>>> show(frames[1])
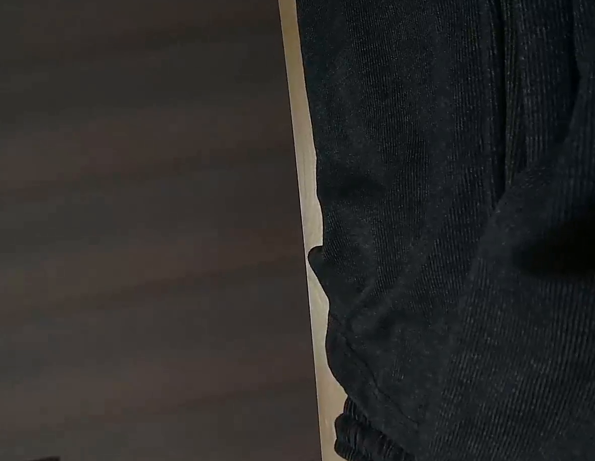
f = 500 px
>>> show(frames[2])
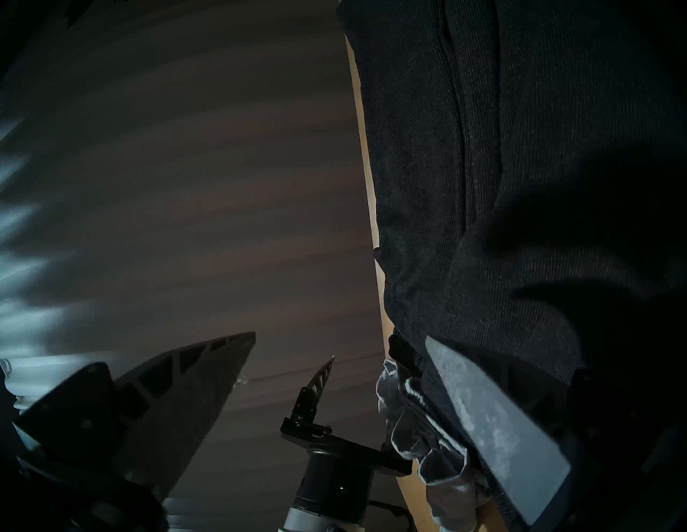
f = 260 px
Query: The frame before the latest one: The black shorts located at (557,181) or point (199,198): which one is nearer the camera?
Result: the black shorts located at (557,181)
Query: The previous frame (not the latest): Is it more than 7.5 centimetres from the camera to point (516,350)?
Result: yes
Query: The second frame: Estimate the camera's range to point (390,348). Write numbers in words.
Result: thirty-four centimetres
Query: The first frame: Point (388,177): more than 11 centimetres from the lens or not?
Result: yes
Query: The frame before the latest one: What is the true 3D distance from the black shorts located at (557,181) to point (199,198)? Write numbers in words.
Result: eighty-four centimetres
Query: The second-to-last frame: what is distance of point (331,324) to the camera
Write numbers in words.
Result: thirty-seven centimetres
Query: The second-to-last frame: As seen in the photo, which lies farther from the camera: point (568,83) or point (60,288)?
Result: point (60,288)
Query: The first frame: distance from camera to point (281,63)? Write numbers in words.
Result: ninety-five centimetres
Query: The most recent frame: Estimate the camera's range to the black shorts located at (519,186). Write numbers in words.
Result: ten centimetres
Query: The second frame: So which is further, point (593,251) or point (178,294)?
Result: point (178,294)
